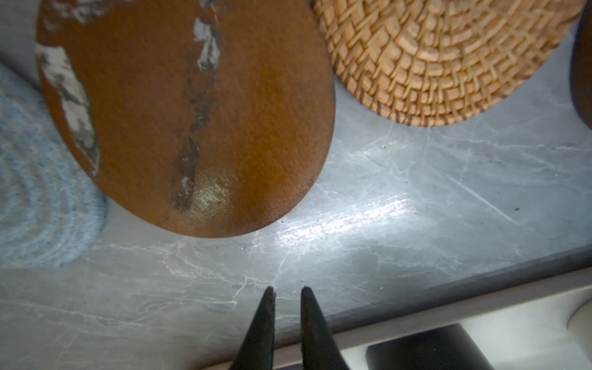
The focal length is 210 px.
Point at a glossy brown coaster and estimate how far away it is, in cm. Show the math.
Pixel: (190, 91)
Edge pixels: (53, 118), (334, 118)
Span in the image = 334 - 53 = 281 px
Actual span ≈ 10.8 cm
Depth = focal length × actual span / span in the image = 210 × 10.8 / 281 = 8.1 cm
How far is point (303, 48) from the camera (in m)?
0.075
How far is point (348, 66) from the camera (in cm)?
8.3
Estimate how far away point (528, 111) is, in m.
0.101
